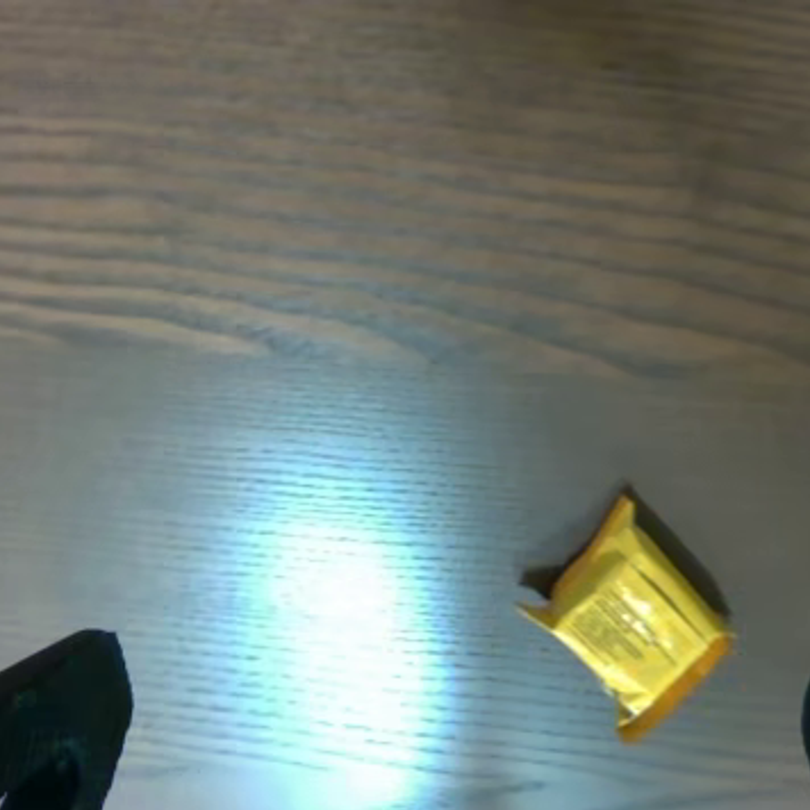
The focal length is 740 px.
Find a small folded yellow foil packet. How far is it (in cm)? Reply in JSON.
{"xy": [631, 620], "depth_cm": 27.4}
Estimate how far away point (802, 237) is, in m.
0.270
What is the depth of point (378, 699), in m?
0.311
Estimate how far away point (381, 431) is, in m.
0.284
